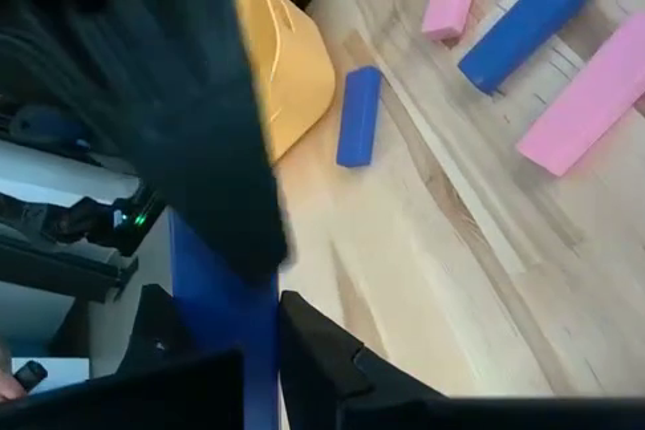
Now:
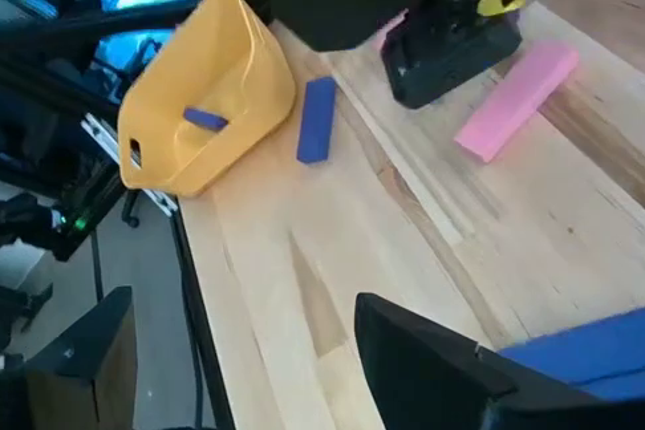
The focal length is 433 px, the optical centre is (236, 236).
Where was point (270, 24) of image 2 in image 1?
[307, 5]
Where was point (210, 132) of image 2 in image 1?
hidden
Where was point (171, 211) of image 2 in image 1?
hidden
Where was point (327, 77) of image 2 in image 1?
[369, 66]
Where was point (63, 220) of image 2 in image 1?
[124, 218]
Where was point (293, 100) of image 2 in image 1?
[333, 94]
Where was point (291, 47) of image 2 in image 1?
[330, 28]
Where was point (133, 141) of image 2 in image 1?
hidden
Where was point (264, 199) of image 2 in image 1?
[307, 205]
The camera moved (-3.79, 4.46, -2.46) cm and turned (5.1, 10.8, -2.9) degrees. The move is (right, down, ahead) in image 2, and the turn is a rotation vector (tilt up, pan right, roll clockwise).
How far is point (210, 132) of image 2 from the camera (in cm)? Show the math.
In image 1: hidden, so can't triangulate
Depth ≈ 51.5 cm
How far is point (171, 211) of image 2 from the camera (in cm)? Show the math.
In image 1: hidden, so can't triangulate
Depth ≈ 52.9 cm
